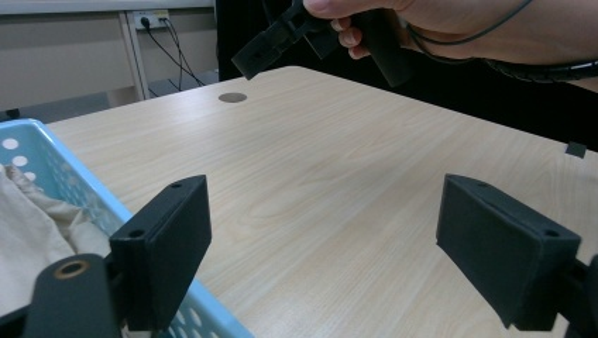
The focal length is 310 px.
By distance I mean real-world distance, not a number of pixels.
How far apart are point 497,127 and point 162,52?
1.618 m

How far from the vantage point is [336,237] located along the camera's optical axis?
0.268 m

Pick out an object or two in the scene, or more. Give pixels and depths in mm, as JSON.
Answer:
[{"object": "cloth", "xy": [23, 240], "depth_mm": 192}]

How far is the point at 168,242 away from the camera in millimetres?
72

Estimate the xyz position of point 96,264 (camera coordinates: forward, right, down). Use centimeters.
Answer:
(6.1, -4.1, 1.9)

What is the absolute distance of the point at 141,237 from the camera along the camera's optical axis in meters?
0.064

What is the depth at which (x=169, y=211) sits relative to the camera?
0.249ft

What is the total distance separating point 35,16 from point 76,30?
0.135 metres

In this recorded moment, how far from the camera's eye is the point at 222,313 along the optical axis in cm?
11.7

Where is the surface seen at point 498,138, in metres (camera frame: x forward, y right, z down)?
(0.449, 0.296, -0.046)

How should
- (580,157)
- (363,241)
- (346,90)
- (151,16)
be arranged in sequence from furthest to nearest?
(151,16), (346,90), (580,157), (363,241)

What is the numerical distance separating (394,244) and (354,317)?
0.267ft

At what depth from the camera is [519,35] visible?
20.9 centimetres

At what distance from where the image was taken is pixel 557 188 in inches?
13.75

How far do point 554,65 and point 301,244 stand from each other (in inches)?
9.23

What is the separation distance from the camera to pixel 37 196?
0.205 metres

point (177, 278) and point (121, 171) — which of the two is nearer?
point (177, 278)

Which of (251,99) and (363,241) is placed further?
(251,99)
